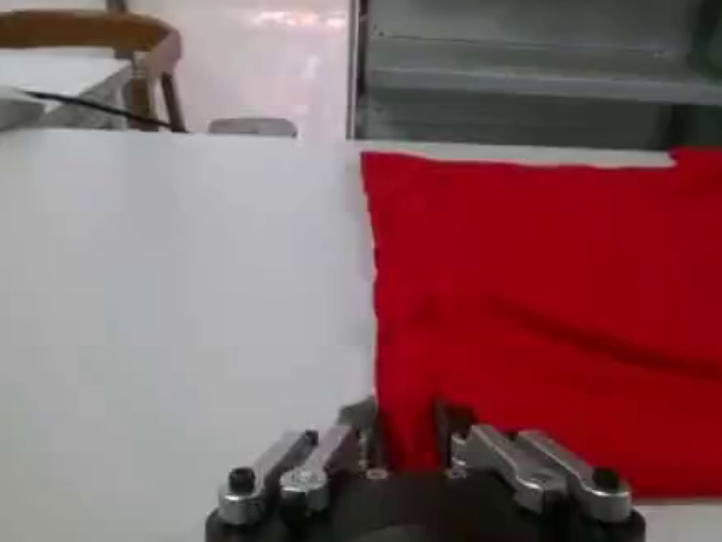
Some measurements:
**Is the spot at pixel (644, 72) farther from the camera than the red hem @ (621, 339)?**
yes

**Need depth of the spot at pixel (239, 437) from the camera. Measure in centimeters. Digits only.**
21.5

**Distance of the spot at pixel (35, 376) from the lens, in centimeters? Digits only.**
24.1

